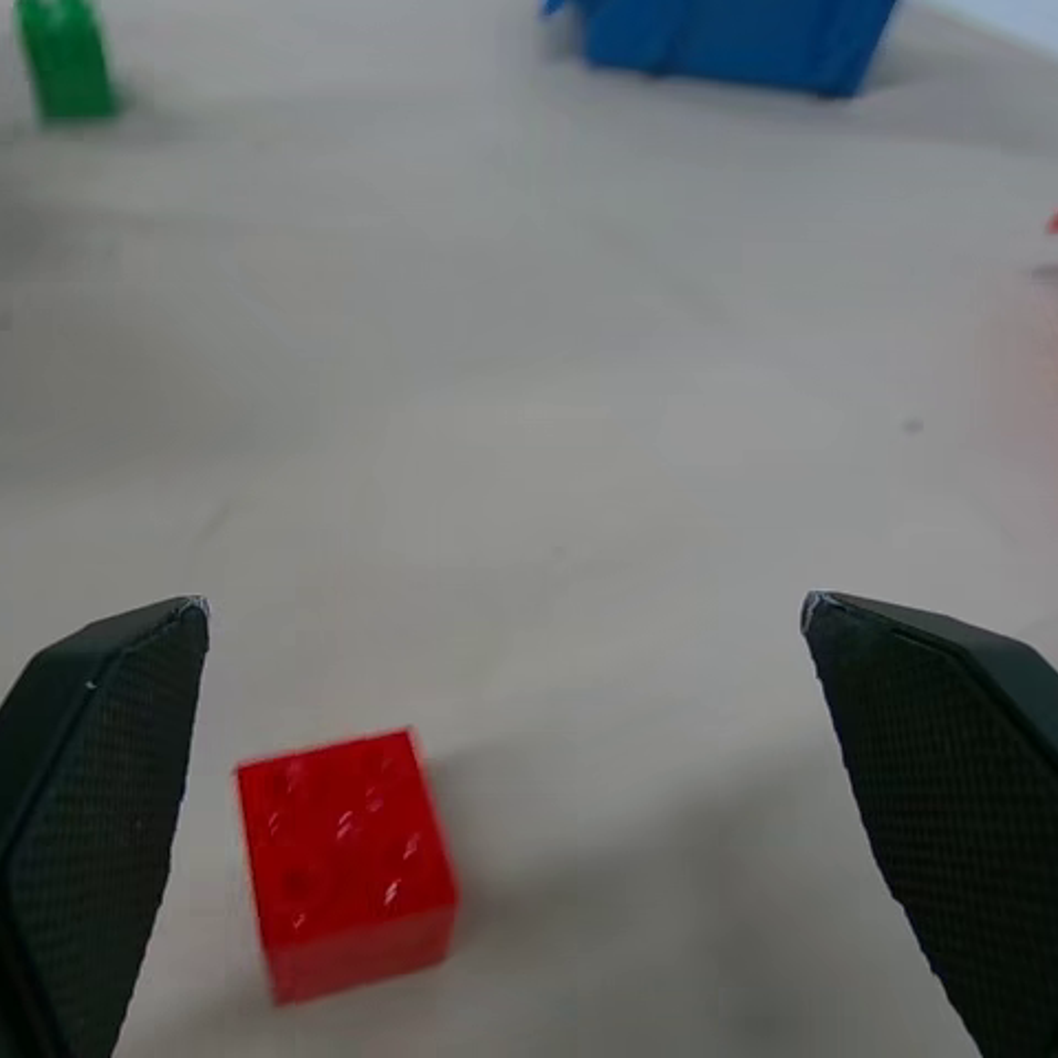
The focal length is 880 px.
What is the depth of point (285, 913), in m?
0.12
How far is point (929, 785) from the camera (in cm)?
7.7
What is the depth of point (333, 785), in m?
0.14
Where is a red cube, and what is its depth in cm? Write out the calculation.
Pixel: (344, 860)
Opposite edges: (322, 748), (373, 983)
Span in the image = √((373 − 322)² + (983 − 748)²) = 240 px
True span ≈ 3.8 cm
Depth = focal length × true span / span in the image = 880 × 3.8 / 240 = 13.9 cm
